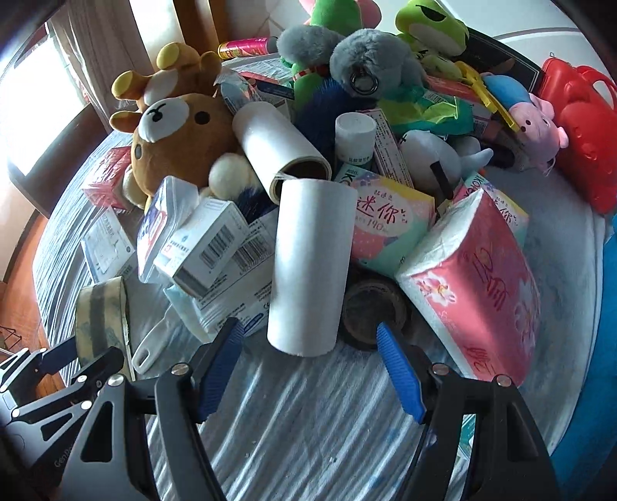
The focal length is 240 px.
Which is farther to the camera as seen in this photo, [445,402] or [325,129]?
[325,129]

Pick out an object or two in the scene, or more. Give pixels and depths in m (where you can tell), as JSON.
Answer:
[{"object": "dark tape roll", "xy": [372, 309], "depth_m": 0.173}, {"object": "white lint-roller refill", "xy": [308, 266], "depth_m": 0.126}, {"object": "red plastic case", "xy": [578, 127]}]

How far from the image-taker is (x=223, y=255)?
145mm

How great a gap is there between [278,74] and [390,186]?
1.419 feet

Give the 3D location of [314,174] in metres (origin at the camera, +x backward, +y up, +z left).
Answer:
(-0.157, 0.060, -0.004)

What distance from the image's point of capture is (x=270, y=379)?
155 mm

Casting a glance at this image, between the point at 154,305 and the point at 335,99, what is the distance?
0.851ft

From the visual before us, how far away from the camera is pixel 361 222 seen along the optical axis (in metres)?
0.158

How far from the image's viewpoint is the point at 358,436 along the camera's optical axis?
0.132 m

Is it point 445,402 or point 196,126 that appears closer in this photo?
point 445,402

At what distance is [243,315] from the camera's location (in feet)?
0.503

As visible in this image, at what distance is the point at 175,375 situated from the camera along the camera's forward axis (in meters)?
0.067

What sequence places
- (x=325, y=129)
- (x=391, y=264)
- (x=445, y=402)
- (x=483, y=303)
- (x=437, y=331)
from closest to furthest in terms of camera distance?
(x=445, y=402) < (x=483, y=303) < (x=437, y=331) < (x=391, y=264) < (x=325, y=129)

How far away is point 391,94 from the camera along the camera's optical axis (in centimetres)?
18.8

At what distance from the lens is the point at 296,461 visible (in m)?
0.125

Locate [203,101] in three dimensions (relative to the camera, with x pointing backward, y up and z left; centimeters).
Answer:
(-16.2, 14.2, 9.4)

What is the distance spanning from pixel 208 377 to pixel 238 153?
167 millimetres

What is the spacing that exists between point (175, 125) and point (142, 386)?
0.187 m
